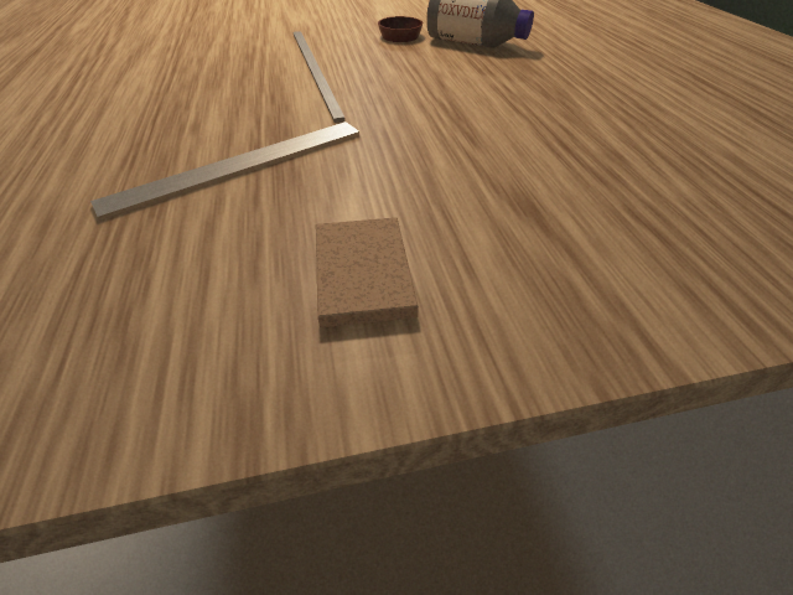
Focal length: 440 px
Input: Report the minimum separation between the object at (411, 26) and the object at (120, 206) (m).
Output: 0.241 m
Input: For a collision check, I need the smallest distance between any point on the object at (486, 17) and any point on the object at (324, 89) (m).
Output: 0.152 m
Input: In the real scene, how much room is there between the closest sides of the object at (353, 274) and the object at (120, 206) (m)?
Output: 0.104 m
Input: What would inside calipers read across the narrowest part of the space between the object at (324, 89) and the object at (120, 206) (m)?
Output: 0.010 m
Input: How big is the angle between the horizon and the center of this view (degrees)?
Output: 46°
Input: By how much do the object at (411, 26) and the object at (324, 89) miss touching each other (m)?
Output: 0.098 m
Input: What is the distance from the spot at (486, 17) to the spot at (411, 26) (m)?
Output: 0.123 m
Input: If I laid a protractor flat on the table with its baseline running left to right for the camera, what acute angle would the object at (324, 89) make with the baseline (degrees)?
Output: 73°
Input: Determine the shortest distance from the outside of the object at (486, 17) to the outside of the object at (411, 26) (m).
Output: 0.012 m
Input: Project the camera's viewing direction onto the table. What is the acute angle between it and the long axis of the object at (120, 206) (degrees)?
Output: 54°
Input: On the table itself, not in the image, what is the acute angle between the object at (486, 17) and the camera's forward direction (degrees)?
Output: 62°
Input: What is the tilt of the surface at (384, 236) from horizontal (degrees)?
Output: 0°
